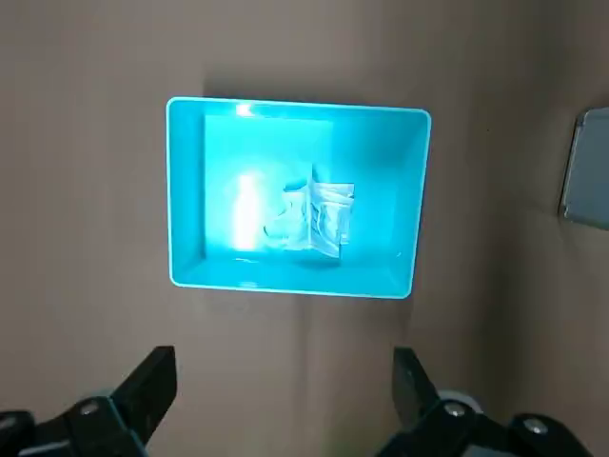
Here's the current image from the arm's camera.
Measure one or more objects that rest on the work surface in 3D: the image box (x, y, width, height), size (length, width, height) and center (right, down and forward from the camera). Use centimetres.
- blue plastic bin: [167, 97, 264, 201], [32.7, 24.7, 9.0], [-1.2, -4.3, 52.2] cm

